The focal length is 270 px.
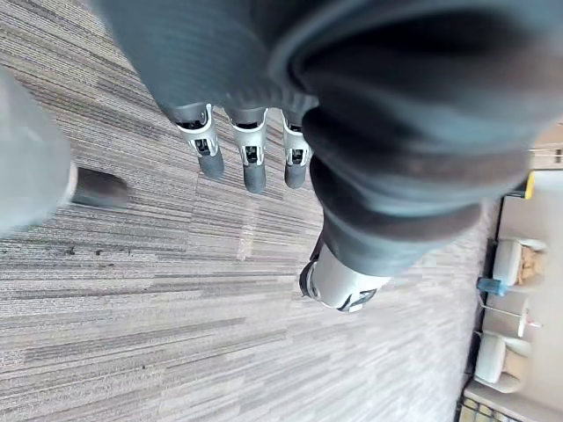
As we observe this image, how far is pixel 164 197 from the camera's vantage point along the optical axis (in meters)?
0.59

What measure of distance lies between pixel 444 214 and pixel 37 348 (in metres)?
0.69

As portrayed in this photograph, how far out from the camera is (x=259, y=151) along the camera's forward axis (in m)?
0.17

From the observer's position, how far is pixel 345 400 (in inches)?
53.01

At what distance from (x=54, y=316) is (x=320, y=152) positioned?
0.65m

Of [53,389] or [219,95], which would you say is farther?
[53,389]

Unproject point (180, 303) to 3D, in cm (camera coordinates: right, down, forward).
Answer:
(-26.5, 20.1, 65.1)

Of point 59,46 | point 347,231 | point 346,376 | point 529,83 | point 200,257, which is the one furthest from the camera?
point 346,376

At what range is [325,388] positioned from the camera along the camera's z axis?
1.19m

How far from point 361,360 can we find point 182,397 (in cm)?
103.1

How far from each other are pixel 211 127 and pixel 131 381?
690 millimetres

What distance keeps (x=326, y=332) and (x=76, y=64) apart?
1.15 metres

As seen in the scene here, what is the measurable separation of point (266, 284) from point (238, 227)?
0.22 m

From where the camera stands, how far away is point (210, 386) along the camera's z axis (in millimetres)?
743

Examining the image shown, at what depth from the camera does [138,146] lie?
21.55 inches

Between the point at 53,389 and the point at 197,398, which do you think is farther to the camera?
the point at 197,398

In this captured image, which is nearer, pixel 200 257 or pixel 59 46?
pixel 59 46

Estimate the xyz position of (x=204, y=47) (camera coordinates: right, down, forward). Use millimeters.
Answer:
(-21, -44, 66)

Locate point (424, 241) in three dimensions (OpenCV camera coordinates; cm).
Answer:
(3.5, 0.5, 6.8)

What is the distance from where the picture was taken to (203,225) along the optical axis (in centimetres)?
66.5

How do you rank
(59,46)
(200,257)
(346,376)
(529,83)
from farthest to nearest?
(346,376) > (200,257) > (59,46) > (529,83)

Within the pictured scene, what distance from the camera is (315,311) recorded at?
105.9cm

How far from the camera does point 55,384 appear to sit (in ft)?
1.66
